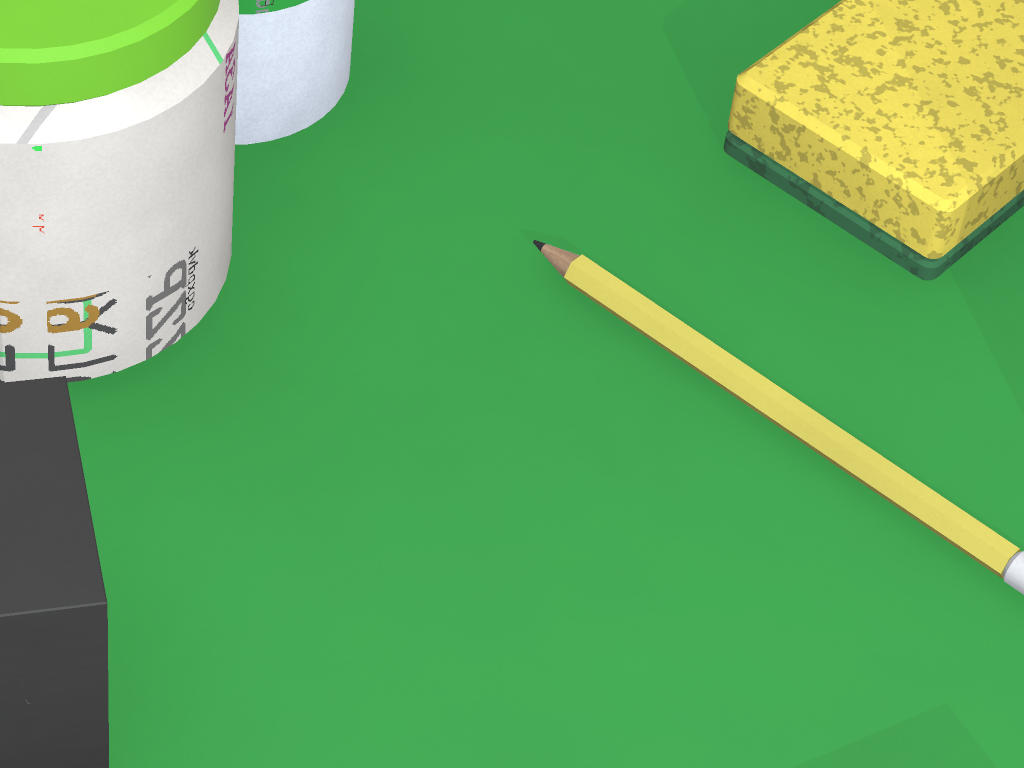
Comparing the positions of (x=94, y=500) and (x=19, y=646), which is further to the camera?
(x=94, y=500)

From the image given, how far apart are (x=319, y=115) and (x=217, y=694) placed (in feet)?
0.57

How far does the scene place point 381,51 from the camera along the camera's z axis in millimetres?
748

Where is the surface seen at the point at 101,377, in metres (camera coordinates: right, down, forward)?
(-0.090, -0.001, 0.665)

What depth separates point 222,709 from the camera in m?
0.61

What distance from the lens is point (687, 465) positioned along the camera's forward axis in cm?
66.3

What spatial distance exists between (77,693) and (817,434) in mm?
183

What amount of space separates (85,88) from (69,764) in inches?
5.22

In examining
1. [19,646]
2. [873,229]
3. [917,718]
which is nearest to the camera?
[19,646]

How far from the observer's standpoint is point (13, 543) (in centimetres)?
55.7

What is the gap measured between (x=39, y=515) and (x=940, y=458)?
0.21 meters

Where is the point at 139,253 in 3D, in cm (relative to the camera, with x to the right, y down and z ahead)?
(-7.8, -2.7, 63.6)

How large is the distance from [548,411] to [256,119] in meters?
0.11

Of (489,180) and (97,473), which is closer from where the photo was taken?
(97,473)

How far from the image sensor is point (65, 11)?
0.60 m

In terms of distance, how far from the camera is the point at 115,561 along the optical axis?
63.0 centimetres

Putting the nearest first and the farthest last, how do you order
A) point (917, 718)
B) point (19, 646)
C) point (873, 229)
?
point (19, 646)
point (917, 718)
point (873, 229)

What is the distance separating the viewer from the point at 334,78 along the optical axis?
28.53 inches

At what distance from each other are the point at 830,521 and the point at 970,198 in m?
0.09

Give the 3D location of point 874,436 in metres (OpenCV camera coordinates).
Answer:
(0.080, 0.012, 0.674)

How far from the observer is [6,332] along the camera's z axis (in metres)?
0.64

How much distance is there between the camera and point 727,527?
651mm
